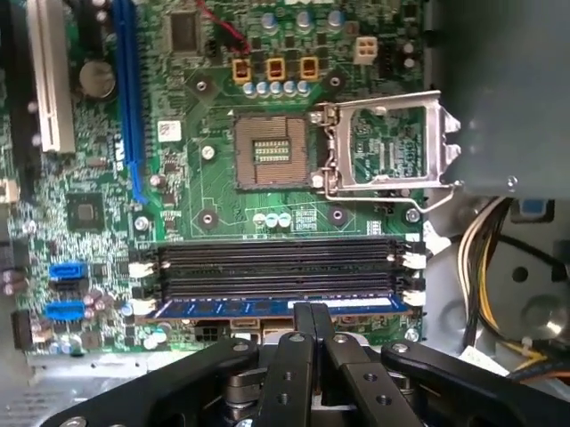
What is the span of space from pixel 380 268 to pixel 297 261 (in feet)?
0.16

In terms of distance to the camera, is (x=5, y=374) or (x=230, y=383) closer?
(x=230, y=383)

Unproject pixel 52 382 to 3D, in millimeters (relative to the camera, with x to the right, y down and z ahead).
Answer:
(-145, 103, 217)

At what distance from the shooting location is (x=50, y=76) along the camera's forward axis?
18.4 cm

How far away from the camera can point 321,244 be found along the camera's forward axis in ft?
0.65

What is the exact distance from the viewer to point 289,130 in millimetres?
196

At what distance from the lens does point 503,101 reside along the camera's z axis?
0.14m

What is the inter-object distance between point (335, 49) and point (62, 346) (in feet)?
0.77

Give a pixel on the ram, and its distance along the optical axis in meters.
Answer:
[223, 308], 0.188 meters

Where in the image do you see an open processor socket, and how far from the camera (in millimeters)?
(268, 150), 198 millimeters

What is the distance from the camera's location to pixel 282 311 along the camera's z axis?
0.19 m

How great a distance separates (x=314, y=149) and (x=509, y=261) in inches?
5.46

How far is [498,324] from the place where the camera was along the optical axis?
21.8cm

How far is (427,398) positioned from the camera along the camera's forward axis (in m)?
0.10

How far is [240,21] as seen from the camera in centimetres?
19.1

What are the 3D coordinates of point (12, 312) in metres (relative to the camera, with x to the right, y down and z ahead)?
(-0.162, 0.056, 0.205)

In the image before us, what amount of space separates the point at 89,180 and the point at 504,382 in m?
0.21

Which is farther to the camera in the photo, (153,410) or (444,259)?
(444,259)
